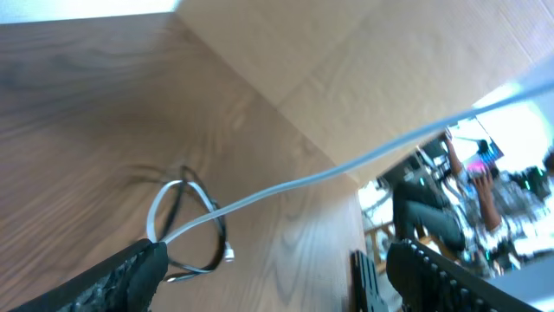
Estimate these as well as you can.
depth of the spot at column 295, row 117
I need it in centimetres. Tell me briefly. The spot at column 295, row 117 appears at a camera distance of 90.8 centimetres.
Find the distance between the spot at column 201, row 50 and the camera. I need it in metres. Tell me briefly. From the viewpoint of this photo, the spot at column 201, row 50 is 0.791 metres away.
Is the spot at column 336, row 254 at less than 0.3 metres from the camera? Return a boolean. false
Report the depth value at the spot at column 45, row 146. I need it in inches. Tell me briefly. The spot at column 45, row 146 sits 13.0 inches from the camera.
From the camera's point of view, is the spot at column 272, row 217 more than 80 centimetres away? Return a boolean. false
